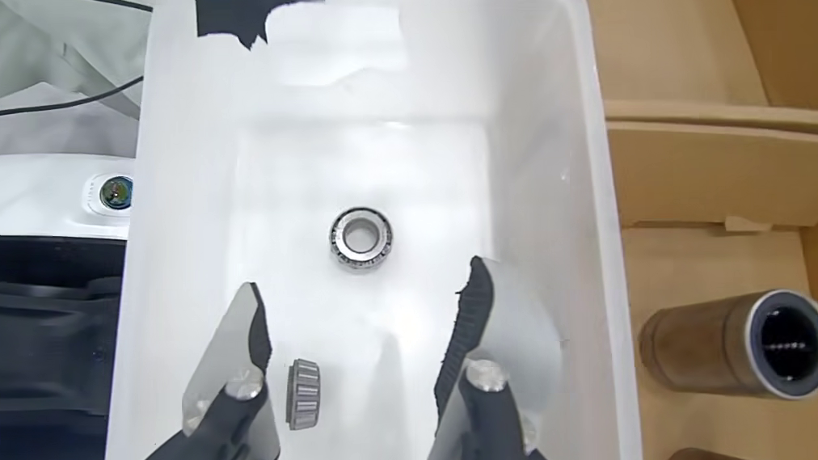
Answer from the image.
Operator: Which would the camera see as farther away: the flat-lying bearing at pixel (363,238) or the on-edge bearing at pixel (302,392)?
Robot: flat-lying bearing
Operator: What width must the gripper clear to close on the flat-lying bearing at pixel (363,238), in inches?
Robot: 1.5
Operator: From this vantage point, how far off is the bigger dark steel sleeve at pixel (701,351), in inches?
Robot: 7.2
